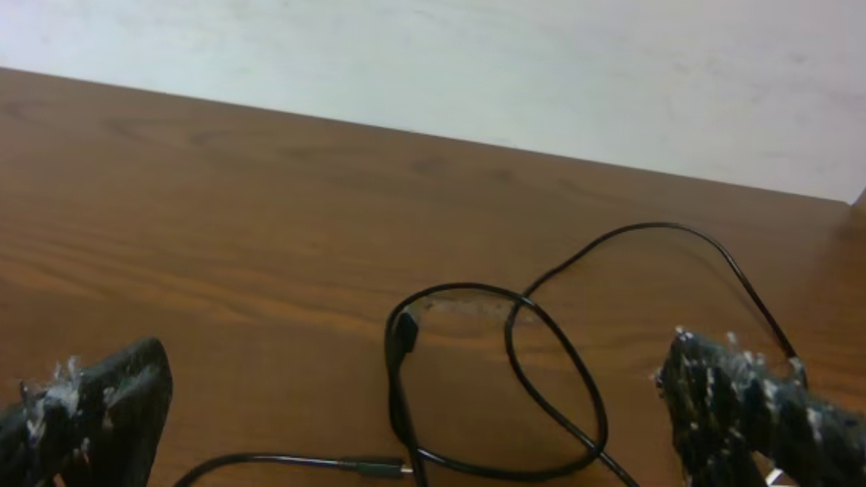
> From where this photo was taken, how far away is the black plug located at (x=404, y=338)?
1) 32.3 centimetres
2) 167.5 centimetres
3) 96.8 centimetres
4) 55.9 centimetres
1) 32.3 centimetres
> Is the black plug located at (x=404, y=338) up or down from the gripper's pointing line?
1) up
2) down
2) down
